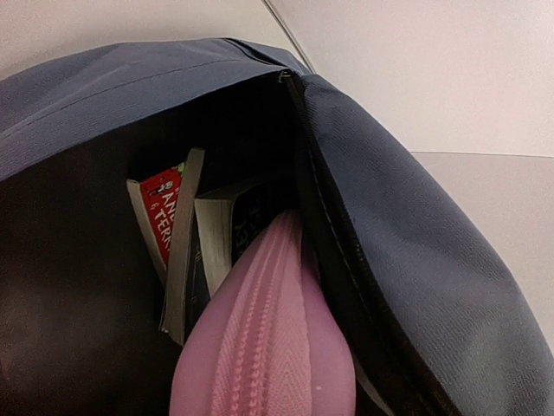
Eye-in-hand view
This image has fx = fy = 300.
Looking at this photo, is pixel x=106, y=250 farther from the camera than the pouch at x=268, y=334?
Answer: Yep.
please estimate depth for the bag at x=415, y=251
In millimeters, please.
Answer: Approx. 86 millimeters.
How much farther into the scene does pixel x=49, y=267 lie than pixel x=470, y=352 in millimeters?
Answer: Approx. 80 millimeters.
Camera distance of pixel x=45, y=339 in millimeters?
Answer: Approx. 132 millimeters.
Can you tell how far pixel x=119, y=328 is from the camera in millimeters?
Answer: Approx. 182 millimeters.
